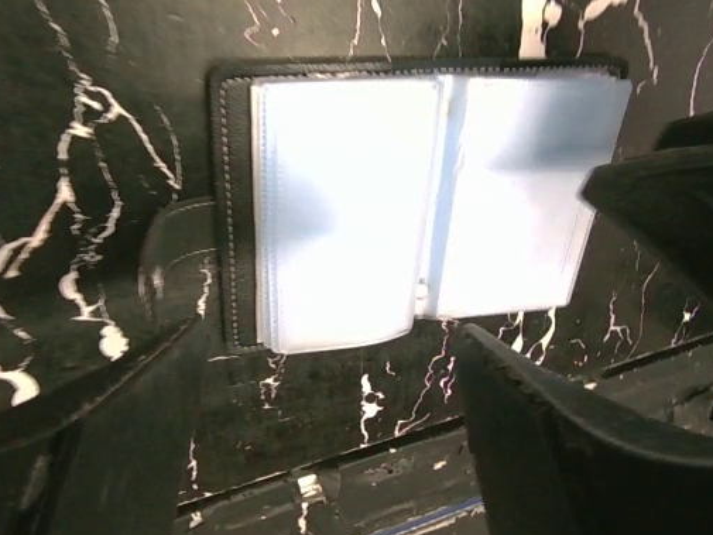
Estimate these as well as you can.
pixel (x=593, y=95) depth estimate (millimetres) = 202
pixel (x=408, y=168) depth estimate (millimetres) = 188
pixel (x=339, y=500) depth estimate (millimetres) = 280
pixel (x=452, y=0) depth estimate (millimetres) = 179
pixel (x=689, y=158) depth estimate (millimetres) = 149
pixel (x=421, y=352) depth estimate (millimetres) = 249
